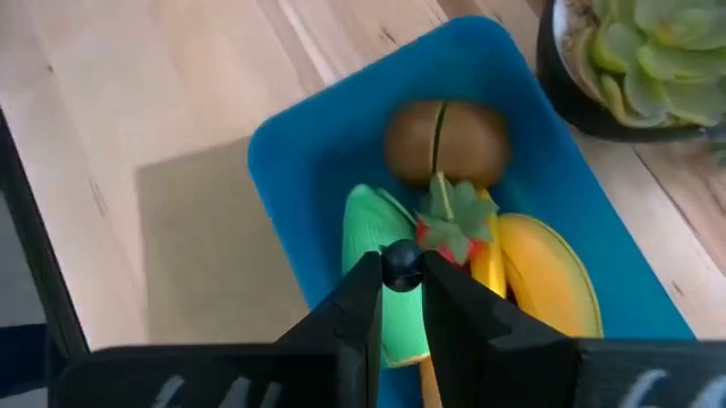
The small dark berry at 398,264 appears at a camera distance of 4 inches.
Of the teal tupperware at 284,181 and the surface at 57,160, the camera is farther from the surface at 57,160.
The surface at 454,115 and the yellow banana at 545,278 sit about 3 inches from each other.
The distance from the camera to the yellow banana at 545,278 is 7 inches.
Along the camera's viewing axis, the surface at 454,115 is 7 inches out.
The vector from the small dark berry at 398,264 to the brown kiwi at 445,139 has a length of 3 inches.
